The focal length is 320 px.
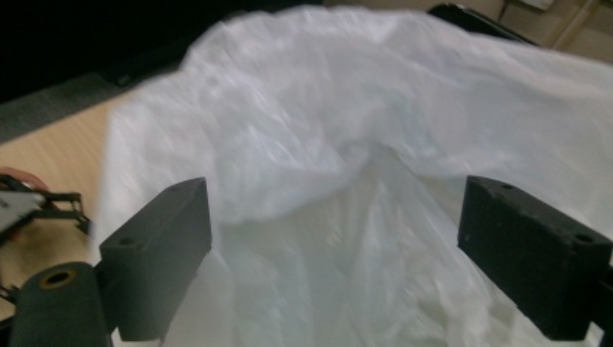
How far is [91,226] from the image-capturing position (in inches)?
15.45

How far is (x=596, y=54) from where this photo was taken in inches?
45.33

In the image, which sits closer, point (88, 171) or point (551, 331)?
point (551, 331)

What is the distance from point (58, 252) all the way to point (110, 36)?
136.0 centimetres

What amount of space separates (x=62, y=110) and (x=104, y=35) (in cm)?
42.2

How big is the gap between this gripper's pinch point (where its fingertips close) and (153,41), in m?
1.778

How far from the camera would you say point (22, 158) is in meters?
0.477

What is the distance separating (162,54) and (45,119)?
24.61 inches

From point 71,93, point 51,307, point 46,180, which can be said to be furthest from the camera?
point 71,93

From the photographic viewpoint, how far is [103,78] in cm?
160.8

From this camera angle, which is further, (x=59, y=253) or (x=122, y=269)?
(x=59, y=253)

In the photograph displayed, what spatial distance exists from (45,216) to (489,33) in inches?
32.92

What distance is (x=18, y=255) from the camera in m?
0.387

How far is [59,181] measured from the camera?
458mm

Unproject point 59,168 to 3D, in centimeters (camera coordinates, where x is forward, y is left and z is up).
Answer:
(47.3, 37.3, 0.7)

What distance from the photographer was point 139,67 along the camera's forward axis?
5.310 feet

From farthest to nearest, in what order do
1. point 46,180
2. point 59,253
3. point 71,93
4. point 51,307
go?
point 71,93
point 46,180
point 59,253
point 51,307

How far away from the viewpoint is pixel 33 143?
495mm

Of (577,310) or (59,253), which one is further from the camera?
(59,253)

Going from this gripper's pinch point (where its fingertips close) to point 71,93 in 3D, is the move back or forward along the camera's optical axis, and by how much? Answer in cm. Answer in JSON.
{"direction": "forward", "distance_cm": 144.1}

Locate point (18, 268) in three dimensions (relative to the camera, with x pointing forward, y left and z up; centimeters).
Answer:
(37.7, 34.8, -11.5)

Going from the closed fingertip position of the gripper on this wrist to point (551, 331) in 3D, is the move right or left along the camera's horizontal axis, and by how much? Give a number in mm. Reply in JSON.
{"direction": "right", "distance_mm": 45}

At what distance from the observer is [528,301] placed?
0.074 meters

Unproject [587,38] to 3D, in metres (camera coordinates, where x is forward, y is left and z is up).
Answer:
(1.142, -1.029, 0.492)

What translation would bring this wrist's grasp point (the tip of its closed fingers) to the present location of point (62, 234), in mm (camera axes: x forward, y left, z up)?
(296, 327, -75)

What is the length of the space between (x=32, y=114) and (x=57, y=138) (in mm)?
1288

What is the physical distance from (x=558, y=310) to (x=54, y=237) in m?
0.512
